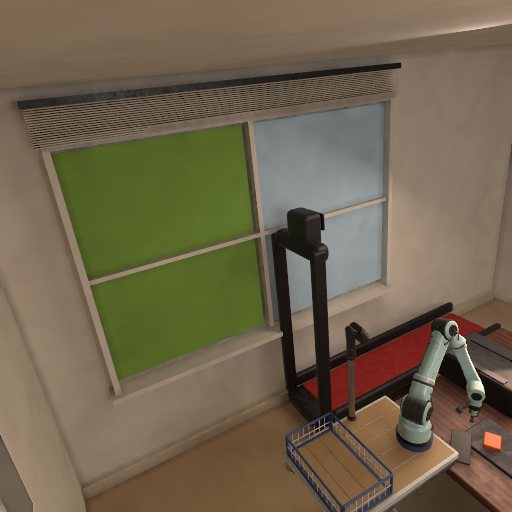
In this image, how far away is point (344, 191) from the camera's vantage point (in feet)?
10.684

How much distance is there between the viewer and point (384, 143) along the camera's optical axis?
329.3 cm

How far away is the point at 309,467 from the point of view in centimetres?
175.5

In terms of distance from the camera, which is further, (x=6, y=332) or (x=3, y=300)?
(x=3, y=300)

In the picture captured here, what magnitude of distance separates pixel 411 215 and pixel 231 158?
6.551ft

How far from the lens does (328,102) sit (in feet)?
9.328

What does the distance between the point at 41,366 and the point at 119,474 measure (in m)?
1.101

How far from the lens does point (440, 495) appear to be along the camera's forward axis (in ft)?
8.779

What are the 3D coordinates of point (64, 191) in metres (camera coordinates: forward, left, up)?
(2.277, 1.093, 0.368)

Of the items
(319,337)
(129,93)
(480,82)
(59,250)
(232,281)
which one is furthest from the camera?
(480,82)

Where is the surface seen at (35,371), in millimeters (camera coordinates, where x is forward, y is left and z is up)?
(2547, 1408, -738)

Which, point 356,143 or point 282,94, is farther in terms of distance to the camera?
point 356,143

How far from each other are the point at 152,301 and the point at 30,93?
1.413m

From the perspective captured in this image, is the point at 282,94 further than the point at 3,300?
Yes

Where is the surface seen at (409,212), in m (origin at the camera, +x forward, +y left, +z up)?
(3.773, -1.452, 0.411)

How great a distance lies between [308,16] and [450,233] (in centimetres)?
377.8

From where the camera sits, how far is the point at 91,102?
214.1cm

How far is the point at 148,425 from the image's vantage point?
3078 millimetres

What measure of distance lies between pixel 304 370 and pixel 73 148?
99.93 inches

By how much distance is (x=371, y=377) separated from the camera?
11.538ft

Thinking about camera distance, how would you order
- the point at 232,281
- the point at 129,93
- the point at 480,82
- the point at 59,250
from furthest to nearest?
1. the point at 480,82
2. the point at 232,281
3. the point at 59,250
4. the point at 129,93

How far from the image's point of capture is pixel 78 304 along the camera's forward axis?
2552mm

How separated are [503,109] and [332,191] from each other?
2229 mm
